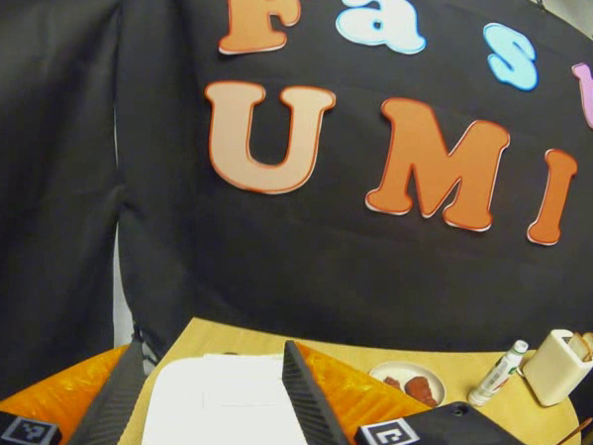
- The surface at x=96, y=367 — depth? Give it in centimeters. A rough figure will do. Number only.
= 10
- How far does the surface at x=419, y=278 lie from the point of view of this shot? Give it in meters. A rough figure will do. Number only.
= 0.81
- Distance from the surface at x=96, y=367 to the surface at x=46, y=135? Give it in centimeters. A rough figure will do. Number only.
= 70
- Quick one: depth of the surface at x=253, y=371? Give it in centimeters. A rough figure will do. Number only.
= 42
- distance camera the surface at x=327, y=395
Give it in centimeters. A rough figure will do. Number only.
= 10
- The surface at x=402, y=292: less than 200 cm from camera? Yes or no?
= yes
